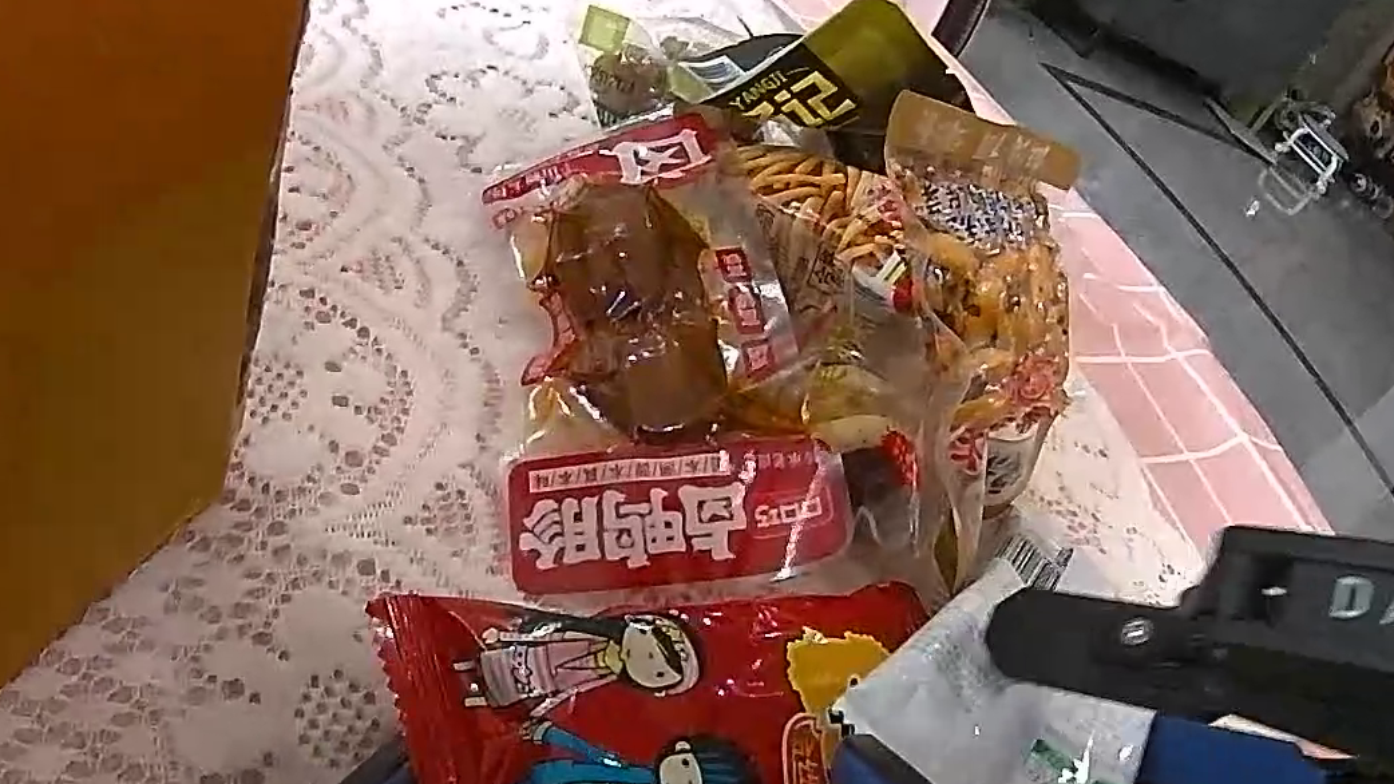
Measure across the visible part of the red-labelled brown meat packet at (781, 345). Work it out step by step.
Physical size ≈ 9.1 cm
Endpoints: (528, 363), (924, 336)
Apparent size = √((924 - 528)² + (363 - 336)²) = 397 px
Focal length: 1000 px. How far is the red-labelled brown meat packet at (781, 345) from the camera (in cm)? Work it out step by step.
Distance from the camera = focal length · physical size / apparent size = 1000 · 9.1 / 397 = 22.9 cm
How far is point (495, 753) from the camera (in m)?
0.156
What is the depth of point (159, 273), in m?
0.119
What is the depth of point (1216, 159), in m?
2.236
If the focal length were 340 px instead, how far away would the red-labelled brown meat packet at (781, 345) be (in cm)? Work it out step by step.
Distance from the camera = focal length · physical size / apparent size = 340 · 9.1 / 397 = 7.8 cm
